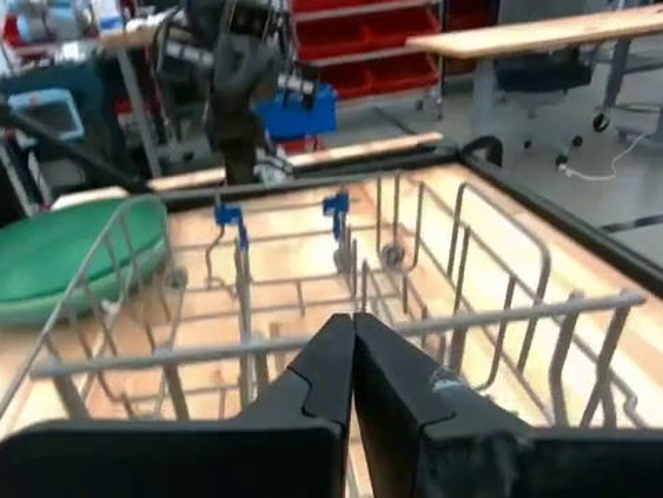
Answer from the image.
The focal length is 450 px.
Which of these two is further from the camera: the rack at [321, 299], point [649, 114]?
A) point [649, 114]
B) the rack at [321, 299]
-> A) point [649, 114]
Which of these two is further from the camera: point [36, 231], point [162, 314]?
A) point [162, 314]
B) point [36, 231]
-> B) point [36, 231]
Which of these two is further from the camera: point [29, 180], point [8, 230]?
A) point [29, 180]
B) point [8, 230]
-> A) point [29, 180]
